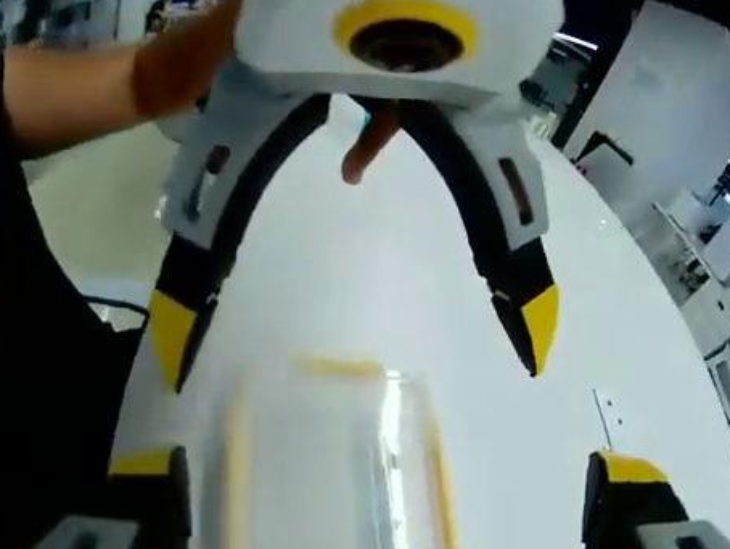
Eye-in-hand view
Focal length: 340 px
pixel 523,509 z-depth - 255 mm
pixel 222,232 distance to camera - 116 mm
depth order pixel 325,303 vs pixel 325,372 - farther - pixel 325,303
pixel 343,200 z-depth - 534 mm
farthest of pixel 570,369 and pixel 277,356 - pixel 570,369
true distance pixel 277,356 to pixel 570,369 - 392 mm
